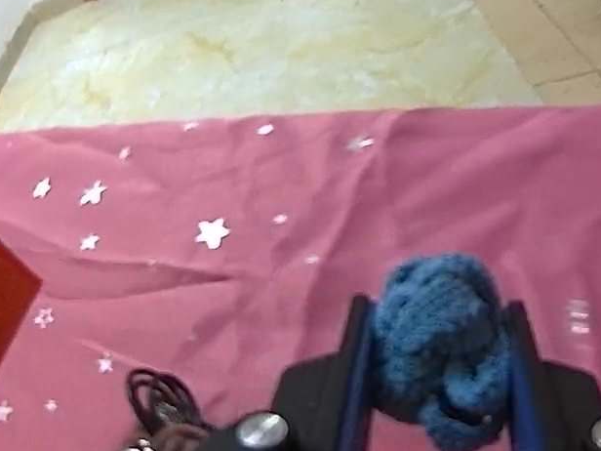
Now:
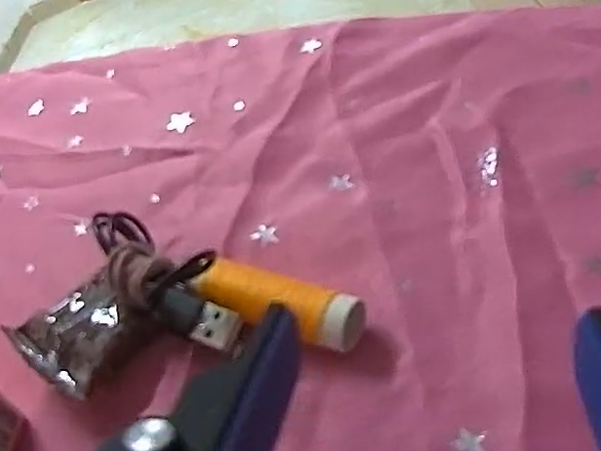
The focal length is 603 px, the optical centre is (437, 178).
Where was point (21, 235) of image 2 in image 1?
[37, 360]
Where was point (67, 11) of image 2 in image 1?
[71, 11]
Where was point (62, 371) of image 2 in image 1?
out of view
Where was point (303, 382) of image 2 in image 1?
out of view
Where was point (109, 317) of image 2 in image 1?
out of view
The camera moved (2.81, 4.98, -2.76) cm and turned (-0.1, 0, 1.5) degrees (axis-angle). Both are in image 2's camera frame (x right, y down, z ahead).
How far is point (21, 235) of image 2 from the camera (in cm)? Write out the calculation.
In image 1: (37, 360)
Lens distortion: too large to triangulate
Depth by eye: about 21.8 cm
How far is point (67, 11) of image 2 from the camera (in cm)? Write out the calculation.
In image 1: (71, 11)
Lens distortion: too large to triangulate
Depth by eye: about 226.3 cm
